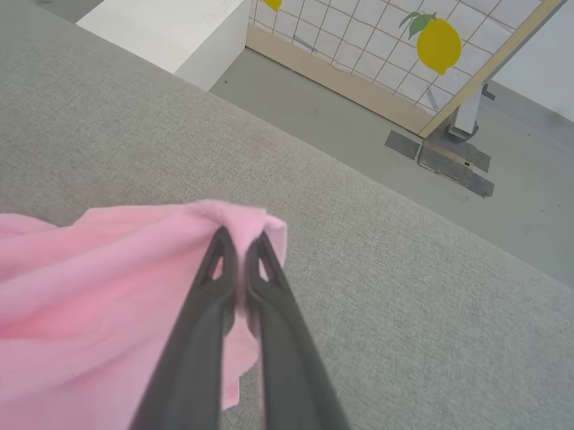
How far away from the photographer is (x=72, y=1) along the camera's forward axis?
0.751 metres

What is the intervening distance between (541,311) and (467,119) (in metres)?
0.555

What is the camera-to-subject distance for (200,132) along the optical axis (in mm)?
277

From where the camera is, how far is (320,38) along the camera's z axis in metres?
0.704

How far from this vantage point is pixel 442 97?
2.298ft

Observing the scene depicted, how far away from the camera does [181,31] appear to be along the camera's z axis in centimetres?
59.4

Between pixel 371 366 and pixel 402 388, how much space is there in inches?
0.88

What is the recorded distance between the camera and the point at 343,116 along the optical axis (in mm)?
792

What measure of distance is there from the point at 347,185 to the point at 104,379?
0.229m

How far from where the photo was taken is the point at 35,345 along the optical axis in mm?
151

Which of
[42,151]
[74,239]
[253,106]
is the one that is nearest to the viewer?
[74,239]

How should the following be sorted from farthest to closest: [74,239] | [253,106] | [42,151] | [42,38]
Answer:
[253,106]
[42,38]
[42,151]
[74,239]

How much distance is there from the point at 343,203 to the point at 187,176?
4.99 inches

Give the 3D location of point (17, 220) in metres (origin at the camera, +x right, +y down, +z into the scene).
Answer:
(-0.168, 0.004, 0.187)

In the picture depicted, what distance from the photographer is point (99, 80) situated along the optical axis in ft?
0.895

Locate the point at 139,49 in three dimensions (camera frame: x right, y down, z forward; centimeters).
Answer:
(-25.9, -29.6, 55.8)

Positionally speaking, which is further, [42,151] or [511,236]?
[511,236]

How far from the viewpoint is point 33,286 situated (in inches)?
6.15

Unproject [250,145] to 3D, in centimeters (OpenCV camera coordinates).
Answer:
(-3.0, -5.9, 28.7)

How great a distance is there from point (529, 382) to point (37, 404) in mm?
305

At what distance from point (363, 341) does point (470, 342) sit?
0.079 meters

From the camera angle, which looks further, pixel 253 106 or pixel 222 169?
pixel 253 106

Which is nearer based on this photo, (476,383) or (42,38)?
(476,383)
